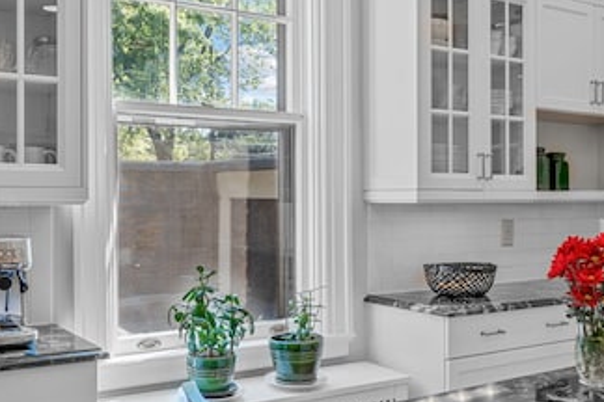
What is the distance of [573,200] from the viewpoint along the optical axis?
12.1 feet

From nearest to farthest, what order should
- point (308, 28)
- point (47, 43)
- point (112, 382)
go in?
point (47, 43), point (112, 382), point (308, 28)

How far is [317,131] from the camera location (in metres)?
3.08

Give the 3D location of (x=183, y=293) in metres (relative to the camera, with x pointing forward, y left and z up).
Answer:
(2.81, 0.44, -0.34)

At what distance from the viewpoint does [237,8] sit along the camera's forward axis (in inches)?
115

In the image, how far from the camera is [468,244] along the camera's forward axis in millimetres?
3555

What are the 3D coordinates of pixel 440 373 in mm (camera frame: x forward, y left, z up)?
(2870, -523, -650)

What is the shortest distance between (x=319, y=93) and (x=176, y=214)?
0.78m

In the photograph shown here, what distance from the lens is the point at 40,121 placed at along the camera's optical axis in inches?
84.3

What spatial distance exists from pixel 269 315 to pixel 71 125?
1.24m

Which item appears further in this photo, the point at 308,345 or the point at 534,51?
the point at 534,51

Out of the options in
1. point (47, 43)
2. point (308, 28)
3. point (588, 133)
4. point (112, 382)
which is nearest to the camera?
point (47, 43)

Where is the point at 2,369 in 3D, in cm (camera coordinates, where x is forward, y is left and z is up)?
(192, 76, -43)

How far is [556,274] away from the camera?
1.66m

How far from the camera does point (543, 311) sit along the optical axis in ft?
10.4

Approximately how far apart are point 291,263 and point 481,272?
791 millimetres

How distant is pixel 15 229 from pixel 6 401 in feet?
2.08

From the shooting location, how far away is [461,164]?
3178 mm

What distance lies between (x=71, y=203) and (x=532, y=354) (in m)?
1.96

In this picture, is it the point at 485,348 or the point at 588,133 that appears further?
the point at 588,133

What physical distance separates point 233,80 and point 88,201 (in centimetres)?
80

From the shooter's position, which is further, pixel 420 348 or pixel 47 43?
pixel 420 348

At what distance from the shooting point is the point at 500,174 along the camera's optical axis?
3.32 m
